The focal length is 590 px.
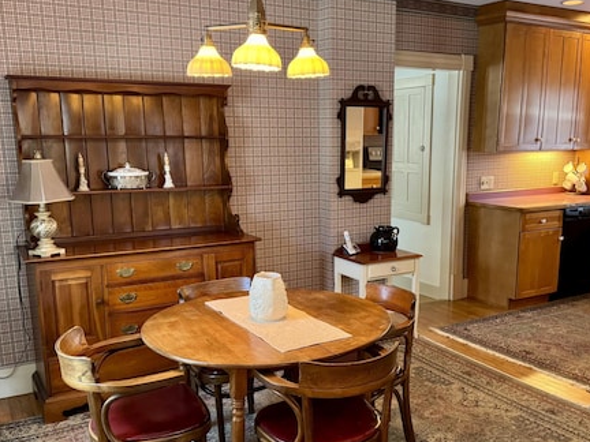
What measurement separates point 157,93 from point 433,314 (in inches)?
117

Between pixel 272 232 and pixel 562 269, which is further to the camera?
pixel 562 269

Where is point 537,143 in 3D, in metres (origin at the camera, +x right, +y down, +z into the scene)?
(2.27, -0.72, 5.46)

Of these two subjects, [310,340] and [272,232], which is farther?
[272,232]

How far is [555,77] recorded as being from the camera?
214 inches

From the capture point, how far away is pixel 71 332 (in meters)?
2.48

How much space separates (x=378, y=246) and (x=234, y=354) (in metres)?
2.41

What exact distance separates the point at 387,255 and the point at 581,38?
3020mm

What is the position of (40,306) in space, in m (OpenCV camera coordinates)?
(-1.37, 0.47, 3.31)

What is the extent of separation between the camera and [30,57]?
3646mm

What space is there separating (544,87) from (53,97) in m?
4.10

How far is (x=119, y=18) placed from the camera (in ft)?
12.6

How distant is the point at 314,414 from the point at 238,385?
0.33 m

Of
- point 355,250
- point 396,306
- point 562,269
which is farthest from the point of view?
point 562,269

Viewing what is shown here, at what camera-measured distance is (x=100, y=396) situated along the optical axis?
2.29m

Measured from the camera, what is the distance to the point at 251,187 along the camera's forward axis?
437 centimetres

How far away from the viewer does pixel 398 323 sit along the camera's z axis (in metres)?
2.79

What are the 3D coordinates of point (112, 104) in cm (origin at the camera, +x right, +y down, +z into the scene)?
(-112, -72, 384)

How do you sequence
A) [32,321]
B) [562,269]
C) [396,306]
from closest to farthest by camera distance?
[396,306] → [32,321] → [562,269]

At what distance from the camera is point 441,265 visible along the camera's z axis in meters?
5.65

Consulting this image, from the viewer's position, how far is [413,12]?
16.5ft

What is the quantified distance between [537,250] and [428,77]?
1.91 meters

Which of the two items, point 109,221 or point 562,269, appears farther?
point 562,269
